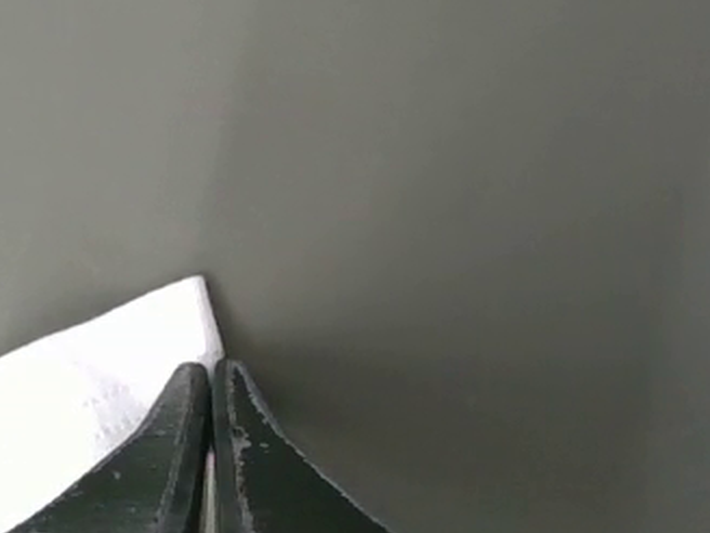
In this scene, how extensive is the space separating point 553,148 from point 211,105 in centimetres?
5.7

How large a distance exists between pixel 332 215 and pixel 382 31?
3.0cm

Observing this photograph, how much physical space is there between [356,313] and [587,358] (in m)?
0.036

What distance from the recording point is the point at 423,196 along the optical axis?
136 mm

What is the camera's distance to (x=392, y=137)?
137 mm

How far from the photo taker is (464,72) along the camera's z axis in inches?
5.22

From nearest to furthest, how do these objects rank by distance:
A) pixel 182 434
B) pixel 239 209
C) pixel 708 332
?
pixel 182 434 → pixel 708 332 → pixel 239 209

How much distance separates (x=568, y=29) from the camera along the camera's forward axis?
0.128 metres

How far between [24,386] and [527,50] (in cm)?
10.8

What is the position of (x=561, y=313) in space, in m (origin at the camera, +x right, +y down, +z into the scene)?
(0.030, 0.007, 0.130)

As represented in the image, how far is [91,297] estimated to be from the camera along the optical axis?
0.156 metres

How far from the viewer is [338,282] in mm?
141

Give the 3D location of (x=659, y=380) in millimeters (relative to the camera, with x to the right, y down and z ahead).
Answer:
(42, 16, 126)

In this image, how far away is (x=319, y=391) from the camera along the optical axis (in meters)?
0.142

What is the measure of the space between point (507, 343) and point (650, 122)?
3.7cm

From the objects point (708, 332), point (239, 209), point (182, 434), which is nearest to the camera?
point (182, 434)

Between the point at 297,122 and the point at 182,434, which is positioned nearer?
the point at 182,434

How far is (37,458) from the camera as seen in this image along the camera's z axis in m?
0.157

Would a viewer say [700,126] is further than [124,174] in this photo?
No

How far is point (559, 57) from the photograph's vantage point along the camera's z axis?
128 mm

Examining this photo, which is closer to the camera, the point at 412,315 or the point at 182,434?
the point at 182,434

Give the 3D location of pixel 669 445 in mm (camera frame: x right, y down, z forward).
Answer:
(44, 25, 126)
